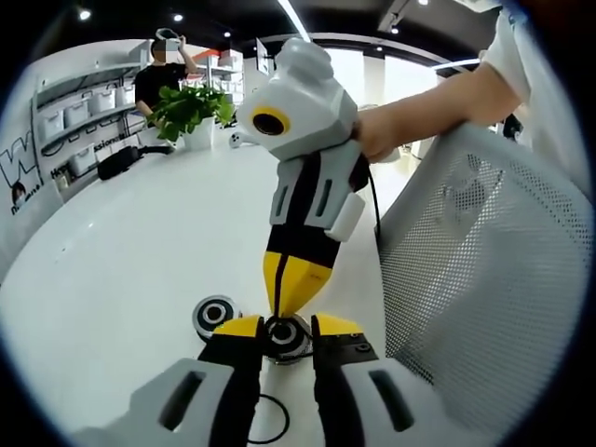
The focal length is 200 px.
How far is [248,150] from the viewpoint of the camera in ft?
1.992

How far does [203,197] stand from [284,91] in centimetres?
29.1

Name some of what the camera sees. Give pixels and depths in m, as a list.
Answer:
- held wheel (286, 339): 0.125 m

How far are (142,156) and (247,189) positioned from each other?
0.886 m

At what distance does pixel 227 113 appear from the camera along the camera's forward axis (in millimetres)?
640

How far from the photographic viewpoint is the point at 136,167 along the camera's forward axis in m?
0.611

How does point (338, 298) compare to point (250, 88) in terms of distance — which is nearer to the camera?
point (338, 298)

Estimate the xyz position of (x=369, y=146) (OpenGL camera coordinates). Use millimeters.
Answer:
(66, 71, -154)

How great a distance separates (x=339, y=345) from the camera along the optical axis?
0.257 feet

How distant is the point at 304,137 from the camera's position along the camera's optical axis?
12.8 centimetres

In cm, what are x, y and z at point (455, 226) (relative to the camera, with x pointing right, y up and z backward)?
(15.9, 0.0, -14.6)

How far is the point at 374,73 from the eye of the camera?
3827mm

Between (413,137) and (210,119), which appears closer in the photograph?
(413,137)

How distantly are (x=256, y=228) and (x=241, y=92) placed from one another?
16.193ft

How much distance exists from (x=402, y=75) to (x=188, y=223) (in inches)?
244.33

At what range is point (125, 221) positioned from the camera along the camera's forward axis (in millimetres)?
280

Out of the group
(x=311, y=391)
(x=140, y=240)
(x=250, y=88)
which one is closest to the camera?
(x=311, y=391)

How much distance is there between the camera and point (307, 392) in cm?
10.4
